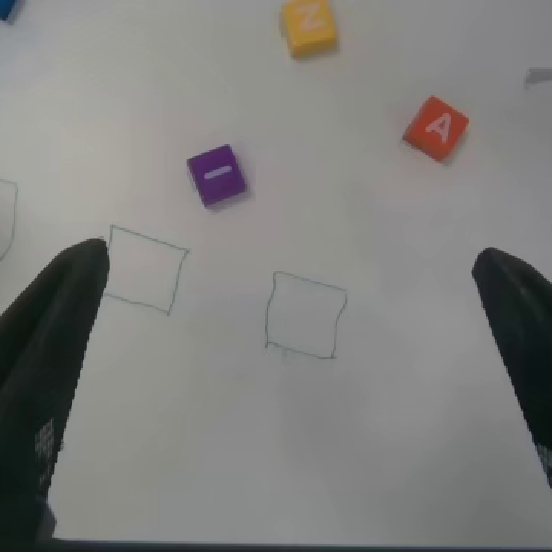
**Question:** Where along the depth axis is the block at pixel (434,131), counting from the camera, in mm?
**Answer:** It's roughly 321 millimetres from the lens.

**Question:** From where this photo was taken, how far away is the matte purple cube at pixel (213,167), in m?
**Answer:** Depth: 0.31 metres.

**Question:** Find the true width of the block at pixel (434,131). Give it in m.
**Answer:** Something like 0.03 metres.

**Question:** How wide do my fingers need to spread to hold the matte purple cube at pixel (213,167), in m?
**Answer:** 0.03 metres, roughly.

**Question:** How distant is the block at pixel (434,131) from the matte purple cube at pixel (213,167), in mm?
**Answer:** About 145 millimetres apart.

